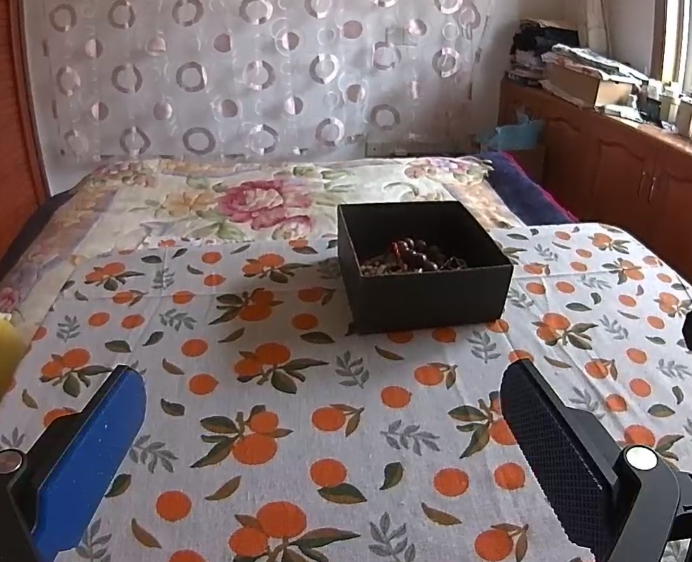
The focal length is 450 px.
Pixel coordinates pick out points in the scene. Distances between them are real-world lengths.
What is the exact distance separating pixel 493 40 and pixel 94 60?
2.011 metres

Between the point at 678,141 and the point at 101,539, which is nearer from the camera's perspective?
the point at 101,539

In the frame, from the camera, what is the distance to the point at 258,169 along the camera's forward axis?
138.6cm

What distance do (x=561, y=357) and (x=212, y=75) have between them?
78.47 inches

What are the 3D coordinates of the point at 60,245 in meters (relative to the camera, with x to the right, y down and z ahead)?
(-0.626, -0.066, 0.833)

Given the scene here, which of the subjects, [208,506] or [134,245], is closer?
[208,506]

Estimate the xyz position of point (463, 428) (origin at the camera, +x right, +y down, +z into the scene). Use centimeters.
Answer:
(7.8, 9.8, 27.5)

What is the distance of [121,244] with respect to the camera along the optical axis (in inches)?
36.33

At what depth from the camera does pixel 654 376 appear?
301 millimetres

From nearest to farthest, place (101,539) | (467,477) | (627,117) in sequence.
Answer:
(101,539), (467,477), (627,117)

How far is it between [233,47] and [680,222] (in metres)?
1.973

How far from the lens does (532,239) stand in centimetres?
49.0

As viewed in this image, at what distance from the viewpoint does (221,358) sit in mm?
323

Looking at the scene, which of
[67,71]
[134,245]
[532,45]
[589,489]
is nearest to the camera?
[589,489]

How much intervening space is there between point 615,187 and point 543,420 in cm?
174.5

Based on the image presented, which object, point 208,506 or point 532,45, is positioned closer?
point 208,506

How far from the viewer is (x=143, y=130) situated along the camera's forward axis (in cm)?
191.3

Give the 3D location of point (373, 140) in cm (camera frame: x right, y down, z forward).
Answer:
(14.4, -71.3, 218.4)

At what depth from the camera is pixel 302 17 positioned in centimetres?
178.2

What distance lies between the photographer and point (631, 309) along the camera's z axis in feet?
1.236

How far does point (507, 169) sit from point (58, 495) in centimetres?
152.4

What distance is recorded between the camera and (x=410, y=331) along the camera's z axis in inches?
14.05

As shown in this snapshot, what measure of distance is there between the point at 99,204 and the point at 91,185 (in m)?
0.176
